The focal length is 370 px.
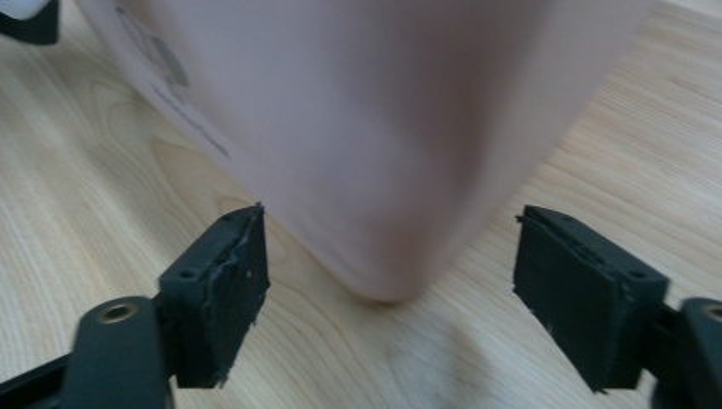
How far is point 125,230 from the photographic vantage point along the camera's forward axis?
0.158 metres

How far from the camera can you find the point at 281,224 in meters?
0.158

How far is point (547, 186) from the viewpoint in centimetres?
16.9

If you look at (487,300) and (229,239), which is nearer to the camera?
(229,239)

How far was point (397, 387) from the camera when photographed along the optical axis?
0.122 meters

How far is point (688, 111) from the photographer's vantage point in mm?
196

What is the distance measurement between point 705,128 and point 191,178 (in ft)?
0.848

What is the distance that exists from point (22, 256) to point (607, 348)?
0.201 metres

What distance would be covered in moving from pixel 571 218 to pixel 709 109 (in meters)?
0.186

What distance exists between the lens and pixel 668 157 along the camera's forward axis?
178 mm

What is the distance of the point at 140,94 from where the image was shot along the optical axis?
0.206 metres

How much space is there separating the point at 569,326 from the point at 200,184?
0.155 m

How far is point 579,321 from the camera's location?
0.236 ft

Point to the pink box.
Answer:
(375, 120)

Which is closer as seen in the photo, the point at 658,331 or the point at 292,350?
the point at 658,331

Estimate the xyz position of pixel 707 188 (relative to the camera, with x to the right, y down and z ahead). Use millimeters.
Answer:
(158, -7, 167)

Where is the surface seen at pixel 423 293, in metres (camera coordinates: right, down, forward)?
(0.024, 0.034, 0.140)
